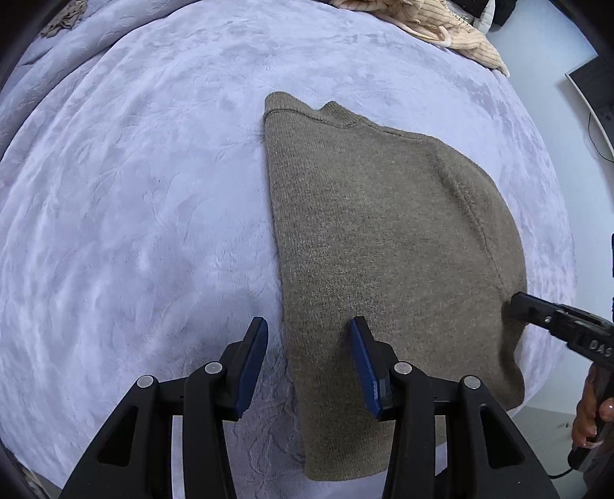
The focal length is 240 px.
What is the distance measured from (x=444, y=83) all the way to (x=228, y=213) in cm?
38.6

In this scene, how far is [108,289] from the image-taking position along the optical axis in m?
0.125

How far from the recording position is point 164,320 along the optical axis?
134mm

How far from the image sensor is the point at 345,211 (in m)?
0.148

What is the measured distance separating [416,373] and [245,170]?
161 millimetres

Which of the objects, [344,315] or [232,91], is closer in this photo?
[344,315]

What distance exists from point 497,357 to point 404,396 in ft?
0.524

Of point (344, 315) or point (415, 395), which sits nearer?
point (415, 395)

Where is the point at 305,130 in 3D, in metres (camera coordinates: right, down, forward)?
(-0.002, -0.101, 0.163)

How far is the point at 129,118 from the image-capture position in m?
0.144

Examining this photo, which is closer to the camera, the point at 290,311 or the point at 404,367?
the point at 404,367

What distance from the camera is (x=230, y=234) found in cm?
14.9

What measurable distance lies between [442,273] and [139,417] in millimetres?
180

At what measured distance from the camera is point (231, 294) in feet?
0.463

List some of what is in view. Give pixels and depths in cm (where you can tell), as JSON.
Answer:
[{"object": "lavender plush blanket", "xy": [135, 191], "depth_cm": 14.1}, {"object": "taupe knit sweater", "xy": [383, 249], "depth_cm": 14.4}, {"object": "beige ribbed garment", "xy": [442, 30]}]

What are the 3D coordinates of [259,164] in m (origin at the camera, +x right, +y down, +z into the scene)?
(-0.036, -0.072, 0.162)

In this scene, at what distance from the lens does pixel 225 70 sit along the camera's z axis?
0.558 feet

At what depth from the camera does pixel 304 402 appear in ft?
0.420
